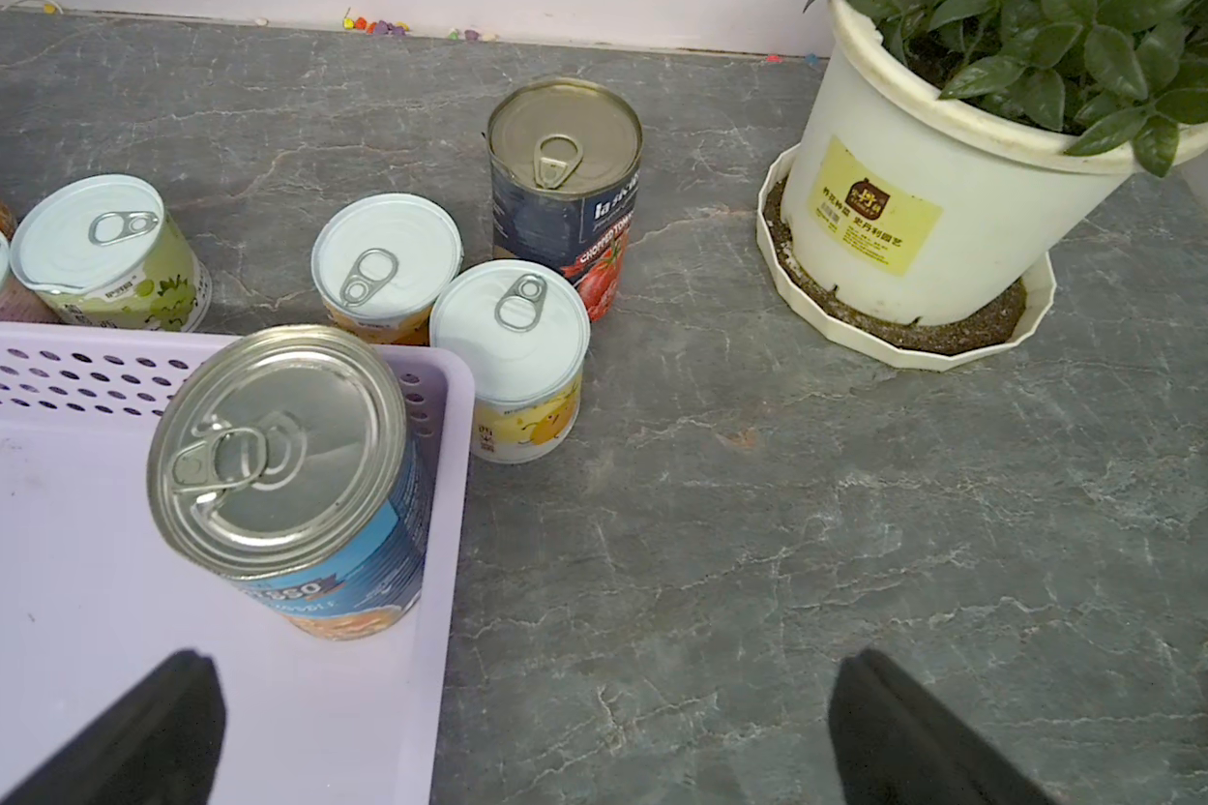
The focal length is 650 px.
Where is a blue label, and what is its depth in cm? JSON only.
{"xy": [343, 594], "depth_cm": 23.0}
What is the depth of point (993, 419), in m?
0.345
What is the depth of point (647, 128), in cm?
46.5
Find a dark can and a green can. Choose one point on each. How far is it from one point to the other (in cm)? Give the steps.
Dark can: pixel (562, 127), depth ≈ 31.2 cm
Green can: pixel (104, 259), depth ≈ 32.8 cm
Gap in the image plane ≈ 23.7 cm
Depth gap = 32.8 - 31.2 = 1.6 cm
Distance = √(gap in the image plane² + depth gap²) = √(23.7² + 1.6²) = 23.8 cm
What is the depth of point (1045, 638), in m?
0.289
